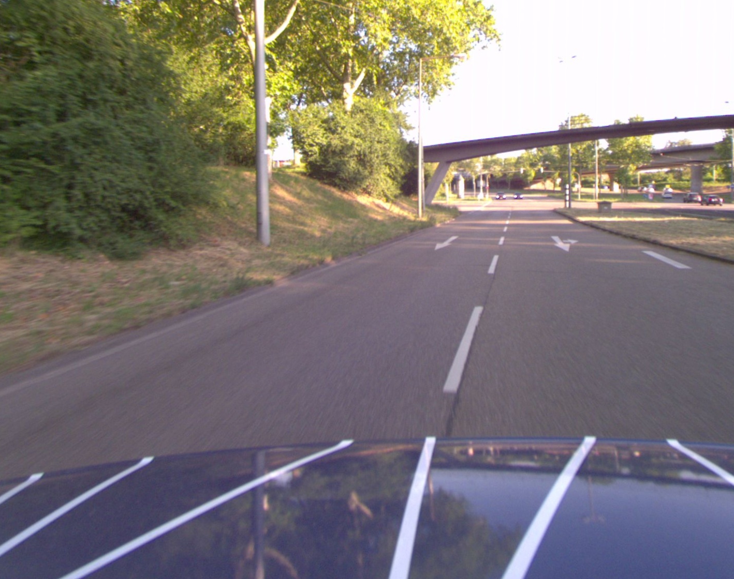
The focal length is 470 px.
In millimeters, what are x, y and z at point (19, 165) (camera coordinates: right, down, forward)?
(-5781, -2165, 8594)

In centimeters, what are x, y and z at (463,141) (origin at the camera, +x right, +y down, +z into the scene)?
(815, -1221, 3708)

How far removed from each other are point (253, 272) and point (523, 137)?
103ft

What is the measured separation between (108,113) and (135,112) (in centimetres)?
58

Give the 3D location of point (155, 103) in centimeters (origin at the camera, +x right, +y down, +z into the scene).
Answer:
(-504, -452, 1155)

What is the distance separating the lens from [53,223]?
8.54 m

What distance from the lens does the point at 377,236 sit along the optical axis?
689 inches

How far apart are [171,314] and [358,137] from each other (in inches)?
837

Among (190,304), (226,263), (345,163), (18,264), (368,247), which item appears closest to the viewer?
(190,304)

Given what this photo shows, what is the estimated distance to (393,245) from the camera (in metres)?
16.7

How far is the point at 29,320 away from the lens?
6.91 metres

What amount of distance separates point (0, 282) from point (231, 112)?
14644 millimetres

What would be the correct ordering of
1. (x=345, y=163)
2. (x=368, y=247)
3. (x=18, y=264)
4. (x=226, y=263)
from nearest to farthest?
(x=18, y=264)
(x=226, y=263)
(x=368, y=247)
(x=345, y=163)

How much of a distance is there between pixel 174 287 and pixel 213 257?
2665 mm

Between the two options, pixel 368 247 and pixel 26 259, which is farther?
pixel 368 247

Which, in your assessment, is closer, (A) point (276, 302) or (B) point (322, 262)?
(A) point (276, 302)

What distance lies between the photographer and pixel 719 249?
10317mm

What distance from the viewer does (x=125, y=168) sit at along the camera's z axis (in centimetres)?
964

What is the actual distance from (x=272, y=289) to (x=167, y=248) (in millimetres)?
2688

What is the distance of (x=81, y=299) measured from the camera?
25.8ft

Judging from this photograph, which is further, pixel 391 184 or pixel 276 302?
pixel 391 184

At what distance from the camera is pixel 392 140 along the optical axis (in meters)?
27.8

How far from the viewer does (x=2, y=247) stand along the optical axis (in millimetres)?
7718
